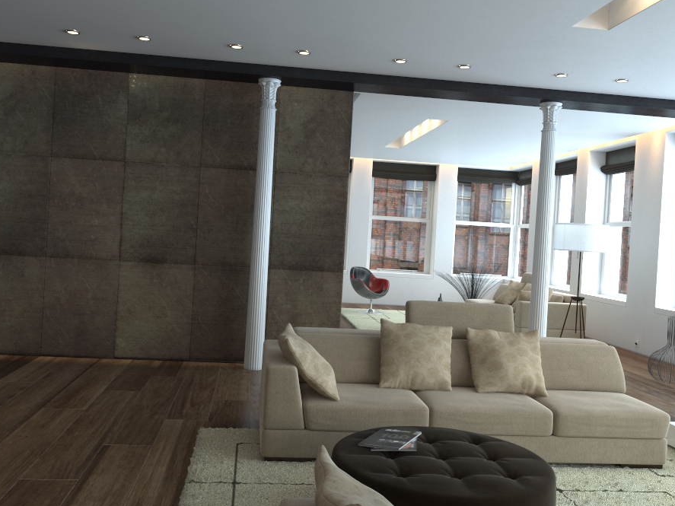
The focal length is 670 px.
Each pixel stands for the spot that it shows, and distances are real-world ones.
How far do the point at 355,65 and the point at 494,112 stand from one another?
8.51 feet

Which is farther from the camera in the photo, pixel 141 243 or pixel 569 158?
pixel 569 158

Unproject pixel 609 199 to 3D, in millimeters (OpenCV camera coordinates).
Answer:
(4418, -865, 10980)

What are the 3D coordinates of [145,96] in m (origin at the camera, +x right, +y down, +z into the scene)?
(-1.95, -1.59, 6.80)

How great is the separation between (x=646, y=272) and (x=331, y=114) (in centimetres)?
510

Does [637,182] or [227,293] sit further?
[637,182]

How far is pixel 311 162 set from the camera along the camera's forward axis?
703cm

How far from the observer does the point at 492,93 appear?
6.81m

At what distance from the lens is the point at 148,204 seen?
22.4ft

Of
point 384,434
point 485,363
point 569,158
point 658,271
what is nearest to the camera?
point 384,434

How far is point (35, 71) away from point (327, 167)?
3070mm

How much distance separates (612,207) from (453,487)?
9134mm

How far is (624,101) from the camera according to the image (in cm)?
698

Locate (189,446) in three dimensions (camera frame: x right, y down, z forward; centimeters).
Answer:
(-93, 122, 426)

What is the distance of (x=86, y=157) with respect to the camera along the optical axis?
22.1 feet

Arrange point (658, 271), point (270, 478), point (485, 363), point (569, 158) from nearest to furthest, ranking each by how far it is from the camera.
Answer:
point (270, 478), point (485, 363), point (658, 271), point (569, 158)

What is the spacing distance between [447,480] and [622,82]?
4905mm

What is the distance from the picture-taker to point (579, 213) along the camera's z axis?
36.8 feet

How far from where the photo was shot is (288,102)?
6.98 meters

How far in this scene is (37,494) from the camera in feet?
11.1

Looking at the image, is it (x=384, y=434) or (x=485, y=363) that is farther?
(x=485, y=363)

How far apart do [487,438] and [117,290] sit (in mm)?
4477

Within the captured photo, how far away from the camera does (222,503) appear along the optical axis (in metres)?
3.36
